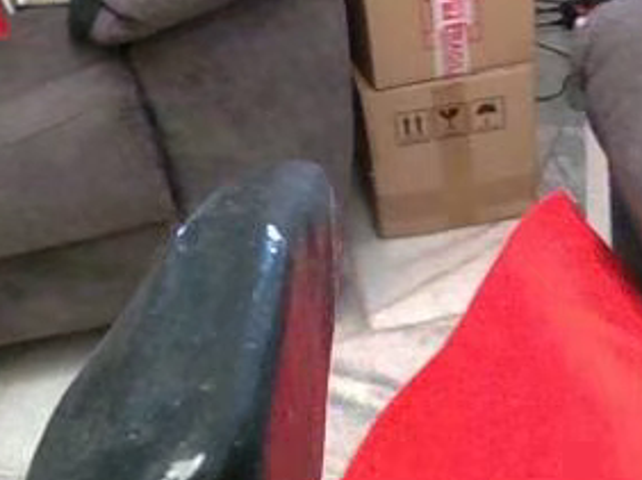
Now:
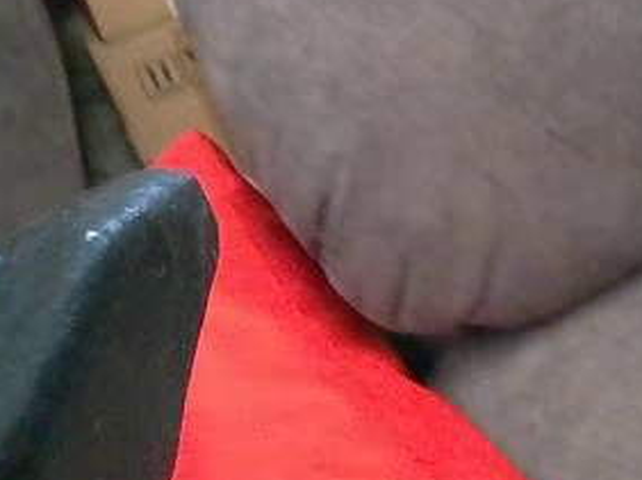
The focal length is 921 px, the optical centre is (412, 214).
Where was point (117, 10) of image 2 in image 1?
[391, 63]
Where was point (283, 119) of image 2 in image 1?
out of view
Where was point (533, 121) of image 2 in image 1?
out of view
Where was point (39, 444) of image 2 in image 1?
on the gripper
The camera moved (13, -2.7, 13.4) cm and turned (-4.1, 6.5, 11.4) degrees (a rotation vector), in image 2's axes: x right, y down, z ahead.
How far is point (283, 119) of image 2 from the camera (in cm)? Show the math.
In image 1: out of view, so can't triangulate
Depth ≈ 32.4 cm
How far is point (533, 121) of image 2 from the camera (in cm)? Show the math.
In image 1: out of view, so can't triangulate
Depth ≈ 31.2 cm
